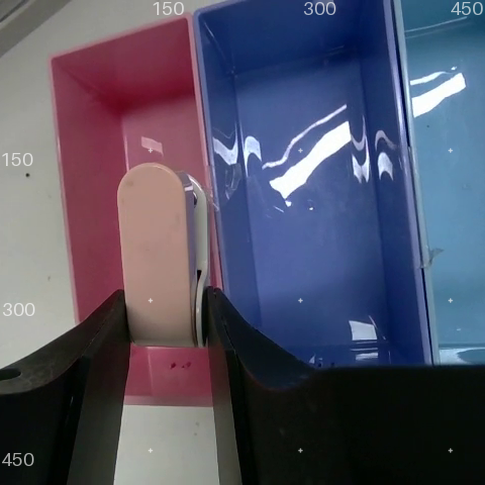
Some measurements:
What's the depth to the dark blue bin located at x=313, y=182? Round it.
around 9in
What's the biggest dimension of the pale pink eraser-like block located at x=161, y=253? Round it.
around 2in
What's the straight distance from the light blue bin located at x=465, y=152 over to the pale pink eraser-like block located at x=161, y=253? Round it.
around 7in
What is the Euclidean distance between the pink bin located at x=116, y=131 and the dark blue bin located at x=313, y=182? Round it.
around 5in
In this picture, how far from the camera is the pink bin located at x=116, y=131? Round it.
around 10in
